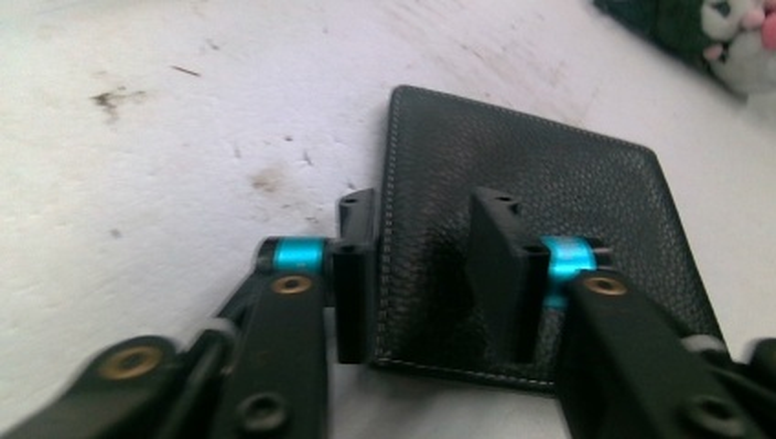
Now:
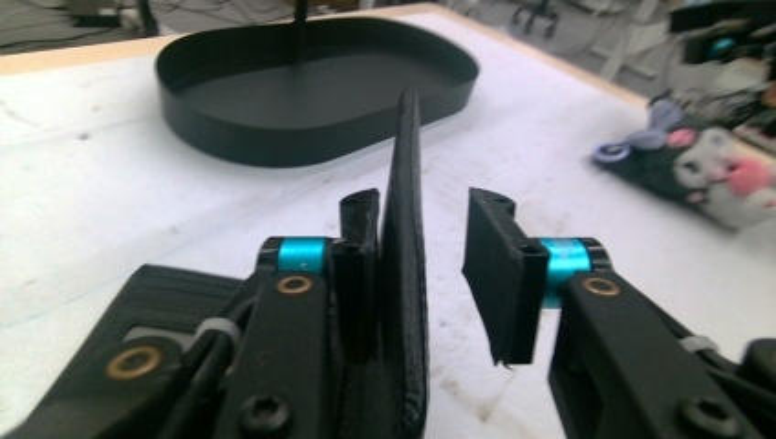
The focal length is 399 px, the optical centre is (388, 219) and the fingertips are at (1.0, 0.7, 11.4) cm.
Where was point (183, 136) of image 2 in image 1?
out of view
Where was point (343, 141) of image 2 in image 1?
out of view
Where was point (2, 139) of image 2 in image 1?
out of view
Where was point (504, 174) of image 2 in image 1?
[483, 3]
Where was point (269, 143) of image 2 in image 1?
out of view
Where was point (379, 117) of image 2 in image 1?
out of view
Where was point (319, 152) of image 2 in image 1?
out of view
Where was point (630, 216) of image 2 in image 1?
[635, 73]
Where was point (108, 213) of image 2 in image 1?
out of view
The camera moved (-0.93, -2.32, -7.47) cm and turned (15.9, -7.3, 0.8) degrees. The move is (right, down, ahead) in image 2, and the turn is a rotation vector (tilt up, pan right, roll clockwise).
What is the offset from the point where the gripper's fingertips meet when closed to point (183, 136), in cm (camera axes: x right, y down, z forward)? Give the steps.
Same point in image 1: out of view, so can't triangulate
Depth by eye ≈ 25.6 cm
Right of the camera = (x - centre x) · depth / focal length = (183 - 388) · 25.6 / 399 = -13.2 cm
Down from the camera = (y - centre y) · depth / focal length = (136 - 219) · 25.6 / 399 = -5.3 cm
Offset = (right, down, depth) - fingertips = (-13.2, -5.3, 25.6) - (1.0, 0.7, 11.4) = (-14.2, -6.0, 14.2) cm
Is that point where the fingertips would close? no
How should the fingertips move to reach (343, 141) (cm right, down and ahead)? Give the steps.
Same point in image 1: out of view, so can't triangulate
Depth by eye ≈ 27.6 cm
Right of the camera = (x - centre x) · depth / focal length = (343 - 388) · 27.6 / 399 = -3.1 cm
Down from the camera = (y - centre y) · depth / focal length = (141 - 219) · 27.6 / 399 = -5.4 cm
Offset = (right, down, depth) - fingertips = (-3.1, -5.4, 27.6) - (1.0, 0.7, 11.4) = (-4.1, -6.1, 16.2) cm
Is that point where the fingertips would close? no
